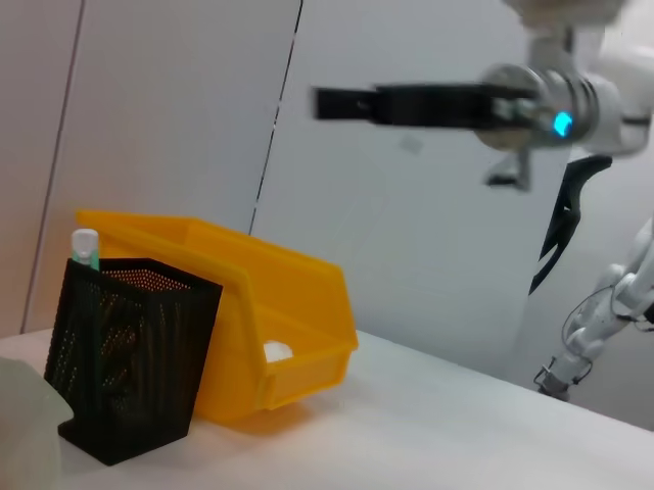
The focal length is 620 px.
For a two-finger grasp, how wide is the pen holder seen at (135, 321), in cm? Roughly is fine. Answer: Around 10 cm
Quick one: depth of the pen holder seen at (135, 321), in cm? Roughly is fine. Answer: Around 36 cm
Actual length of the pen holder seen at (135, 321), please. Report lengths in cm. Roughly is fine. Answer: Around 14 cm
